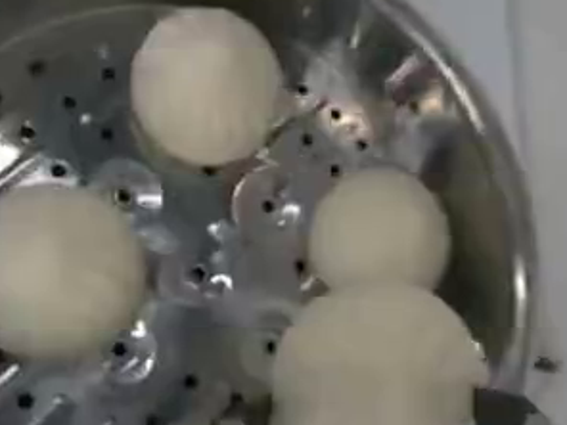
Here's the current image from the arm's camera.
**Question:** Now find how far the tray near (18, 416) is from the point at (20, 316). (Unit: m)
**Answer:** 0.055 m.

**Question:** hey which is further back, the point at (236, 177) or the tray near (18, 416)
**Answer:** The point at (236, 177).

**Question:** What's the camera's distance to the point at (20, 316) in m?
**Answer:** 0.247 m.

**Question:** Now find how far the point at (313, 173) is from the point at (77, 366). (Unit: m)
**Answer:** 0.153 m.

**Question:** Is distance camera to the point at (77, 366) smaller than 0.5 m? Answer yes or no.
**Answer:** Yes.

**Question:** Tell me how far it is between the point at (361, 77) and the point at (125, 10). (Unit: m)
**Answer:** 0.125 m.

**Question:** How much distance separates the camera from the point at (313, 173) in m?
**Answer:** 0.344 m.

